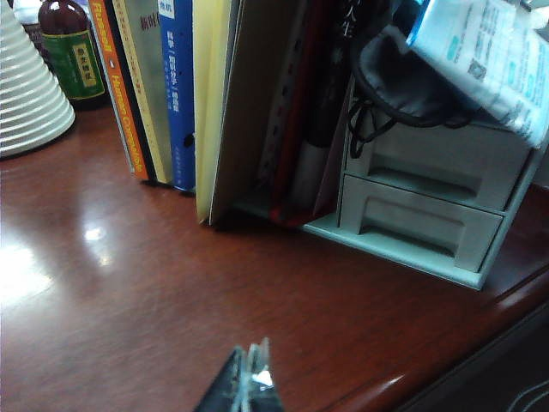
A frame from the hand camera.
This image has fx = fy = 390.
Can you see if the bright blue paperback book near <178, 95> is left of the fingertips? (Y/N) Y
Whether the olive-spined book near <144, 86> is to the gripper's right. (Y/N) N
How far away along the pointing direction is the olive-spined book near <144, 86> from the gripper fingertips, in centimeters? about 28.4 centimeters
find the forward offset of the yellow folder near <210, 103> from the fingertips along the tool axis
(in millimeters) about 211 millimeters
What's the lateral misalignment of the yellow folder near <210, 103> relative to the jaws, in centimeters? left by 4.4 centimeters
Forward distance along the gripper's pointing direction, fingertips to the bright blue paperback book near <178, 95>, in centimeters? about 26.5 centimeters
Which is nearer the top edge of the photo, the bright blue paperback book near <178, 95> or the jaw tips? the bright blue paperback book near <178, 95>
